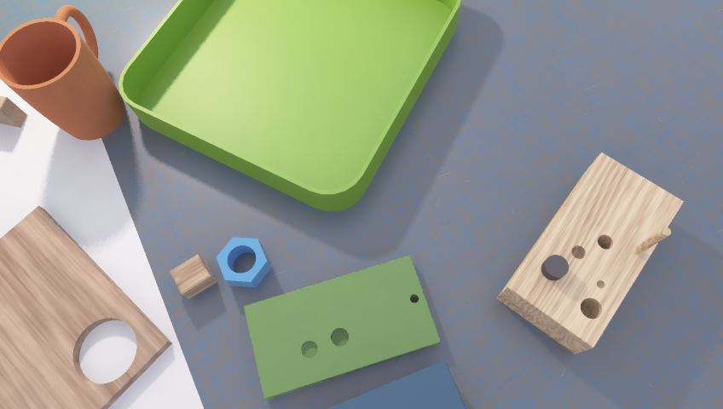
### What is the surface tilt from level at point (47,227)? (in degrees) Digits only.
0

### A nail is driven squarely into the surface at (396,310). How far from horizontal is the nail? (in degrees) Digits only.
90

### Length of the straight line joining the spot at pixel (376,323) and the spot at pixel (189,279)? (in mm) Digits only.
162

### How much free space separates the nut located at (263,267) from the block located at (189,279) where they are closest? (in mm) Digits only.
10

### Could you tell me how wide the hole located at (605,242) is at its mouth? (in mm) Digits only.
12

